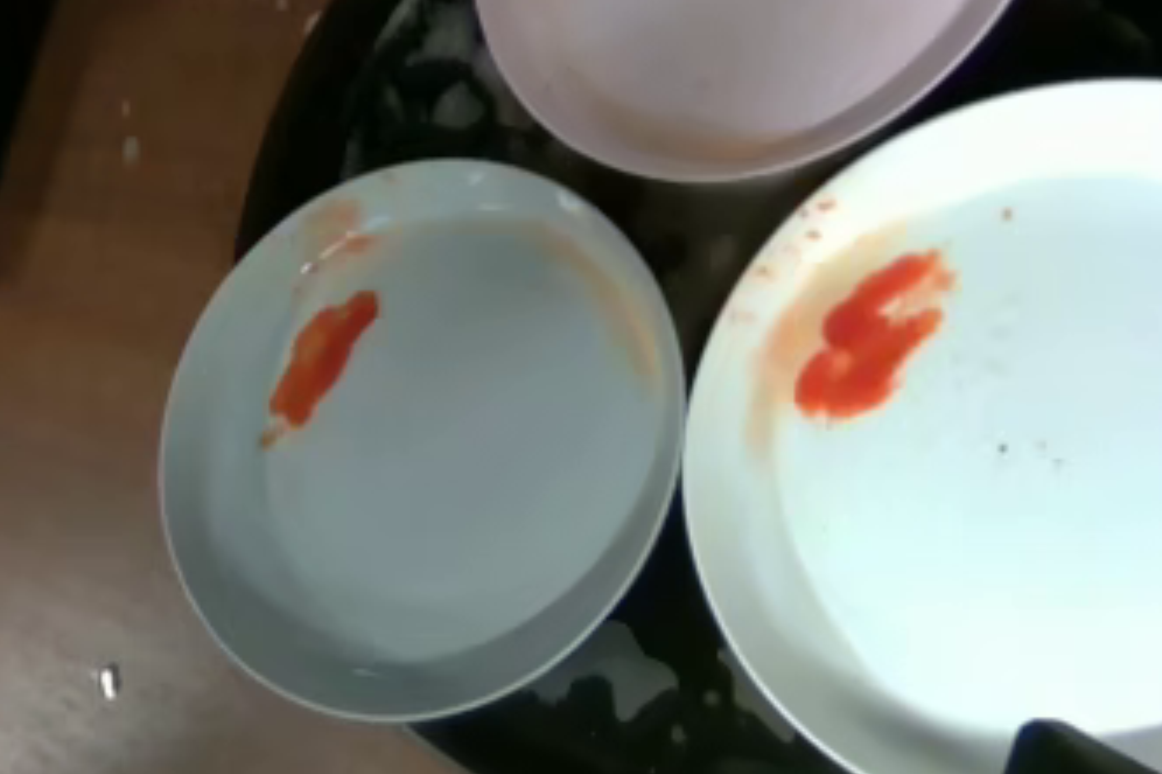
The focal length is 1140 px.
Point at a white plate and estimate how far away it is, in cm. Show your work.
Pixel: (407, 548)
Edge pixels: (421, 166), (421, 716)
Apparent span = 716 - 166 = 550 px
True span: about 18.5 cm
Distance = focal length * true span / apparent span = 1140 * 18.5 / 550 = 38.3 cm
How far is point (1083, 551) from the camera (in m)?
0.281
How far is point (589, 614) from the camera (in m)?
0.339
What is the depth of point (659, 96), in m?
0.378
